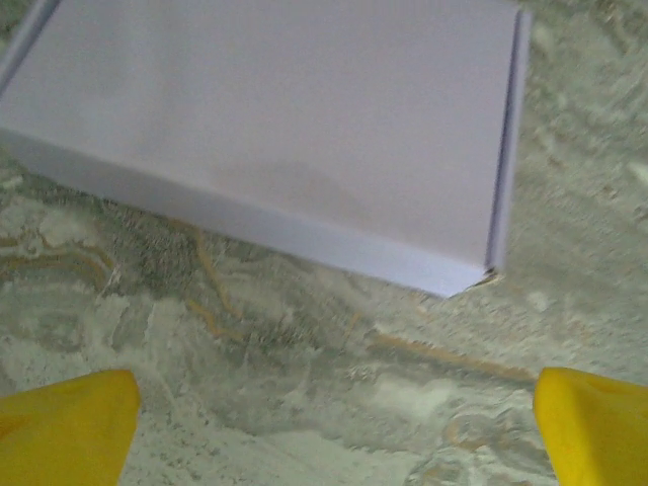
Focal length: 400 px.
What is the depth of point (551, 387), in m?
0.086
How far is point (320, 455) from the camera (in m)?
0.161
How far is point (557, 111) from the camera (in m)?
0.235
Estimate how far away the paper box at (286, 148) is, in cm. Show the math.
Actual size ≈ 20.5 cm
Opposite edges: (7, 148), (515, 148)
Size in the image = 515 - 7 = 508 px
Depth = focal length · actual size / size in the image = 400 · 20.5 / 508 = 16.1 cm
